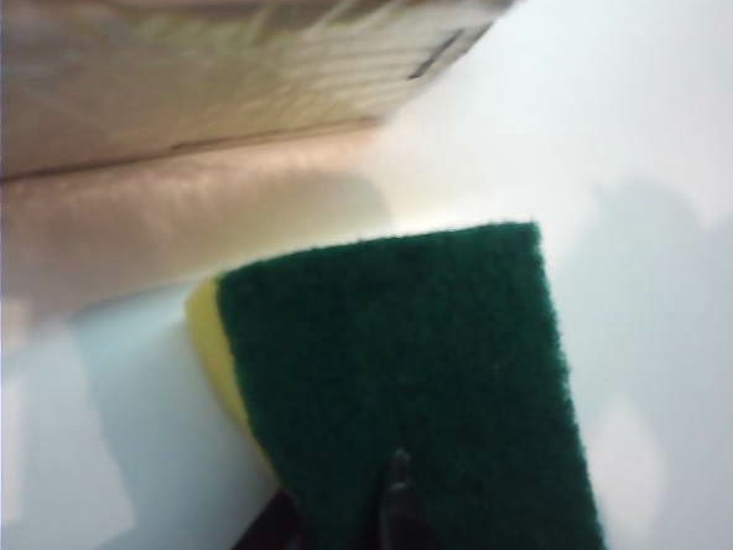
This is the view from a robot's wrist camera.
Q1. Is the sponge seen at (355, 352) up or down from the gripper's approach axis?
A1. up

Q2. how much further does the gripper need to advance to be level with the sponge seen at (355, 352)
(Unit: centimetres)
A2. 0.7 cm

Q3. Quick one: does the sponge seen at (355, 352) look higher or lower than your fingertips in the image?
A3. higher

